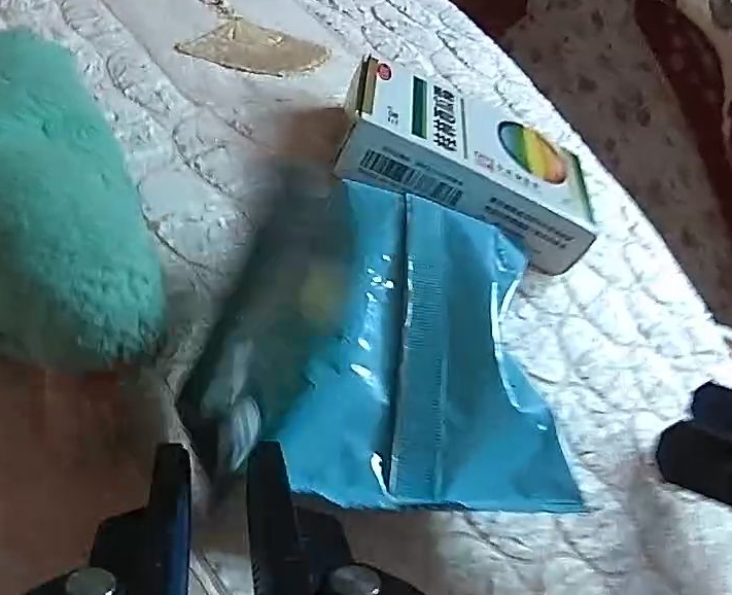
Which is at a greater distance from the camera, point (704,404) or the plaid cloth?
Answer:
I don't see any plaid cloth in this image.
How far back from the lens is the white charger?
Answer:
This photo doesn't show any white charger.
